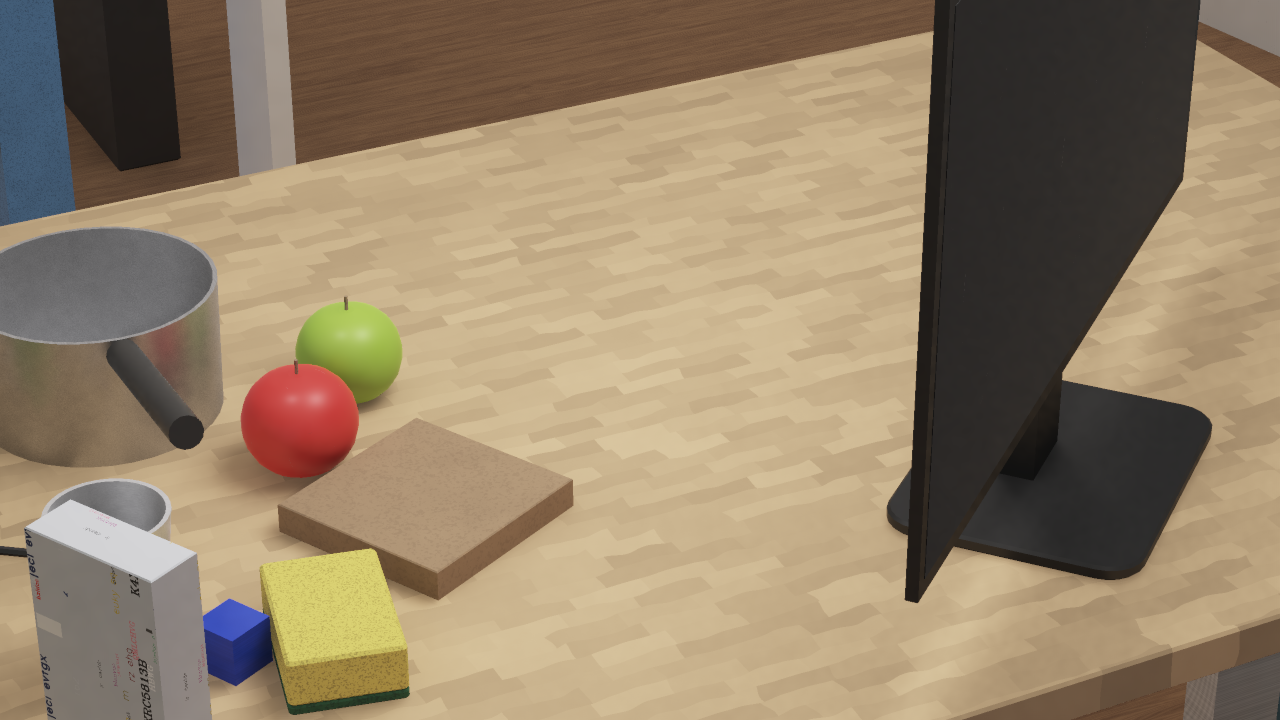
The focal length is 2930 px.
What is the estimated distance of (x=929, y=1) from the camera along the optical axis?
16.796 ft

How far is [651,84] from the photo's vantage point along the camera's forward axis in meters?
4.813

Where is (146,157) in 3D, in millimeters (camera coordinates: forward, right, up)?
(4535, -764, 314)

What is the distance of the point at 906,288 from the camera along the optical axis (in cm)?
216.5

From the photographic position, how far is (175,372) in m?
1.941

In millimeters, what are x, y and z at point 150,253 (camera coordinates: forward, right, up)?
(2047, -342, 74)

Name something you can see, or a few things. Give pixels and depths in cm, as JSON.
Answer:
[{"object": "sponge", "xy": [334, 631], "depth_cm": 171.5}, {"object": "monitor", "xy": [1032, 278], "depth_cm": 175.5}]

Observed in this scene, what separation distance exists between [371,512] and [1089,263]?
1.604ft

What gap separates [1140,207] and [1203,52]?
580 millimetres

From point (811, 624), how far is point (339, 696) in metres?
0.293

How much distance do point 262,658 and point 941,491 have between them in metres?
0.418

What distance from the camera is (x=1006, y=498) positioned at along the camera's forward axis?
1.892 meters

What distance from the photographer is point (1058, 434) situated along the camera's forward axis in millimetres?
1962

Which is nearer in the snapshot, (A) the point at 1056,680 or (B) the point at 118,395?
(A) the point at 1056,680

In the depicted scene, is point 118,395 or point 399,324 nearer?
point 118,395

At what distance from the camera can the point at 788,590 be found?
1.818 metres

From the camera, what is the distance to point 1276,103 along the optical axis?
8.043 ft

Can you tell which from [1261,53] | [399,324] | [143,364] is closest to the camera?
[143,364]
